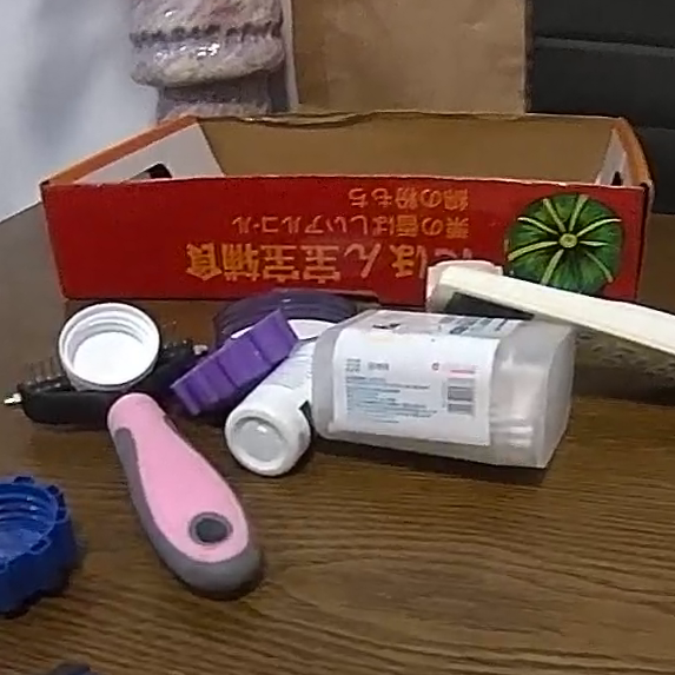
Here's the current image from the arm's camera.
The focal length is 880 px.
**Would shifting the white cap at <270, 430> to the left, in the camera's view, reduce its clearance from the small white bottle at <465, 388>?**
no

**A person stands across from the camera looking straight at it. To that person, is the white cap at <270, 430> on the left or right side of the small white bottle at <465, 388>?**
right

